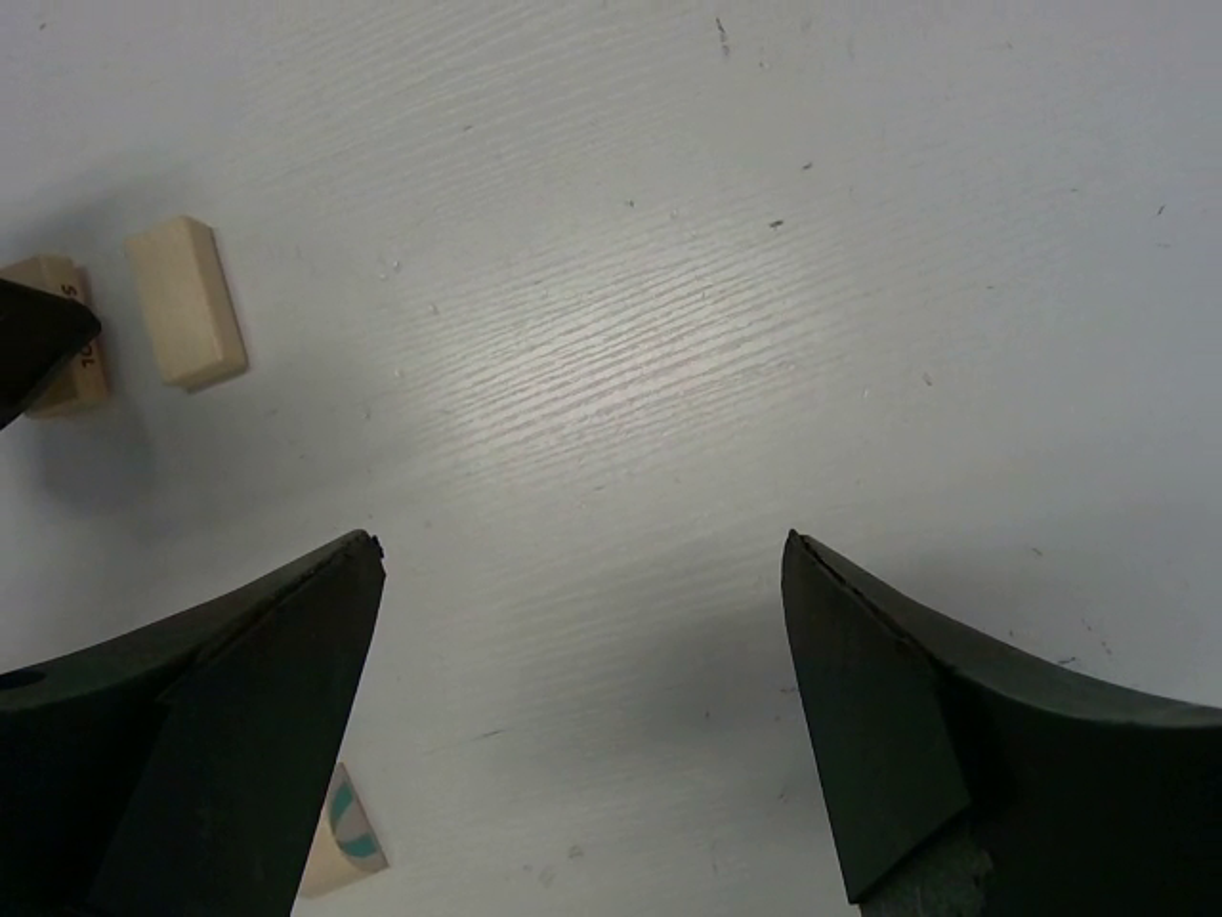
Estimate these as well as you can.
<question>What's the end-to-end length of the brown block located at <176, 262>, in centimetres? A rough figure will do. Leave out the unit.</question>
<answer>6</answer>
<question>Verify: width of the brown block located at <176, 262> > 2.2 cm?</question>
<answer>Yep.</answer>
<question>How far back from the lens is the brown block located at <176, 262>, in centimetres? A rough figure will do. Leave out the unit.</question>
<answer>28</answer>
